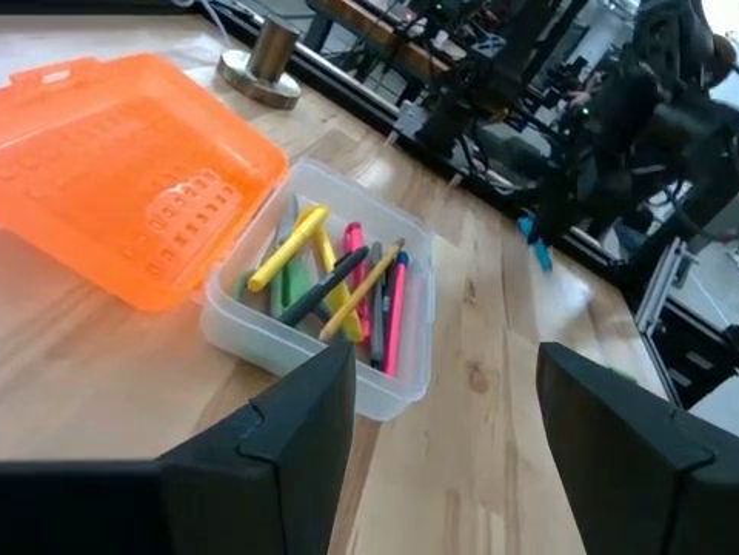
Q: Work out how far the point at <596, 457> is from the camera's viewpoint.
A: Approximately 79mm.
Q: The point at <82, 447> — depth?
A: Approximately 204mm.
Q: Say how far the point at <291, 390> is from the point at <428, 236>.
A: Approximately 373mm.
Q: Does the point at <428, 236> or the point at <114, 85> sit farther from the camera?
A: The point at <428, 236>.
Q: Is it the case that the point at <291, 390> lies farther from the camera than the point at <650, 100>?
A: No.
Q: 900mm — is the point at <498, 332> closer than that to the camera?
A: Yes.
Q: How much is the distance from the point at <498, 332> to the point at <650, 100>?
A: Approximately 282mm.
